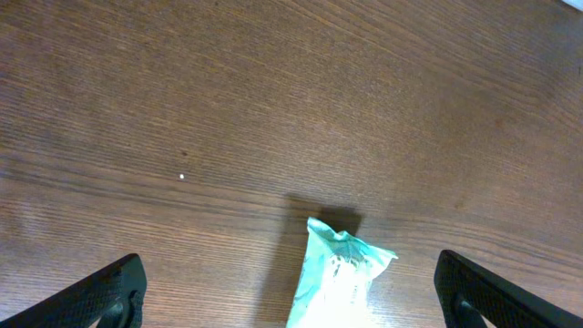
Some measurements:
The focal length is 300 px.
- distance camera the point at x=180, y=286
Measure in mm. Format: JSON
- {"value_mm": 224}
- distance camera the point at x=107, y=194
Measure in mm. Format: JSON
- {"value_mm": 201}
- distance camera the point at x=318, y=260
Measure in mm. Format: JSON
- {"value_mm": 223}
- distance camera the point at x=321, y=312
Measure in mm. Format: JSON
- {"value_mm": 218}
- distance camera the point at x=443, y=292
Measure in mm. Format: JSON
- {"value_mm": 91}
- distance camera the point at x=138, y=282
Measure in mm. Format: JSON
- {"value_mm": 91}
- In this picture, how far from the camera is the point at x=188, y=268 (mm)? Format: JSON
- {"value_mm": 224}
